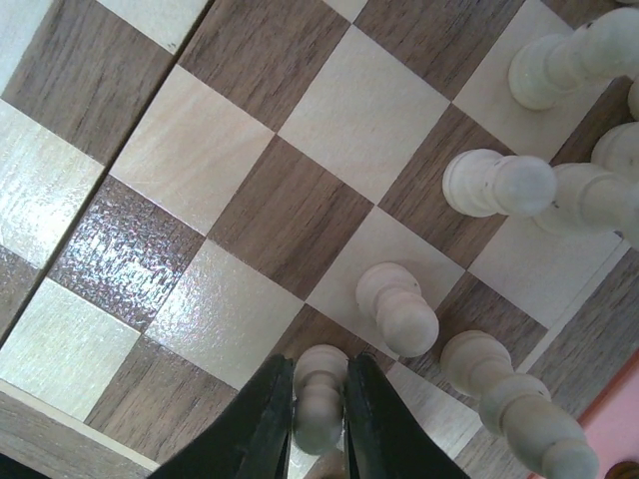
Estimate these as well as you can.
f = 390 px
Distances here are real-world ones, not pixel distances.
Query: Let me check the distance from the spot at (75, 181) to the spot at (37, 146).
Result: 11 millimetres
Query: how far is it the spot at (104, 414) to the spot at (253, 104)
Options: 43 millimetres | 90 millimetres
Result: 90 millimetres
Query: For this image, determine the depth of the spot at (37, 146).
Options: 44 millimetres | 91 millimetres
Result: 91 millimetres
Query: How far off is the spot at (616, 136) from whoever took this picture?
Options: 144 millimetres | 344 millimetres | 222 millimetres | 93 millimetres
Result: 93 millimetres
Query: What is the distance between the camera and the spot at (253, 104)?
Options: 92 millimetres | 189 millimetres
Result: 92 millimetres
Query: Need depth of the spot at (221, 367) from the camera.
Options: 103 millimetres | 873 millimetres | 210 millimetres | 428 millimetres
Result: 103 millimetres
